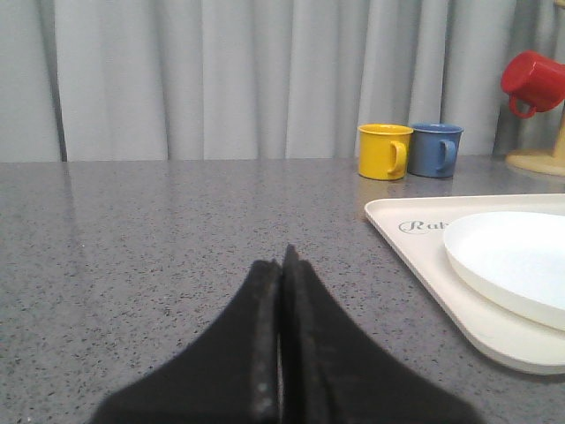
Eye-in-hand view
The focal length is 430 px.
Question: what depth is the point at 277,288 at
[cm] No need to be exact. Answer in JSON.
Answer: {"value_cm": 11}

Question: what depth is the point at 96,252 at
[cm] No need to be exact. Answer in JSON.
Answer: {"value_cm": 38}

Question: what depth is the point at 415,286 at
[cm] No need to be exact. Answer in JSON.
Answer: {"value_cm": 33}

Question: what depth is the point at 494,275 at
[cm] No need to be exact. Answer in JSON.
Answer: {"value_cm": 34}

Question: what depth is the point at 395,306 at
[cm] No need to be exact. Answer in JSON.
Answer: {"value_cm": 30}

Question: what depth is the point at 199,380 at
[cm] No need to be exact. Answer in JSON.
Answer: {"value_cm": 6}

